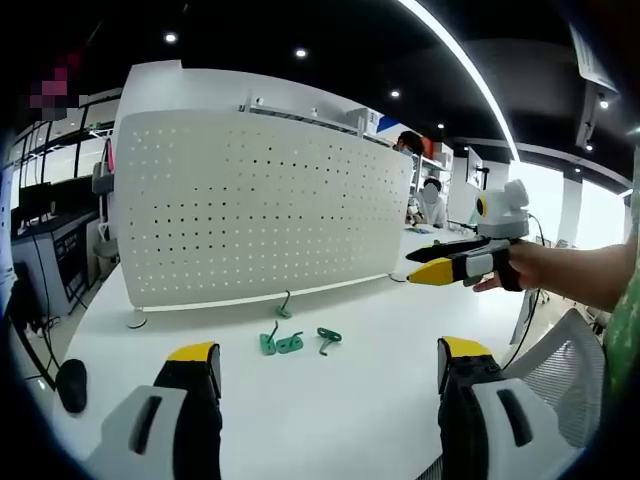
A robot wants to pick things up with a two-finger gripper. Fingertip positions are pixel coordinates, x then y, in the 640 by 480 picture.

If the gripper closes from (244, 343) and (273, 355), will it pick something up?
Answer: No

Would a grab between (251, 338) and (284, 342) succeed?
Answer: Yes

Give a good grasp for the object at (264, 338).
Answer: [[249, 338], [283, 346]]

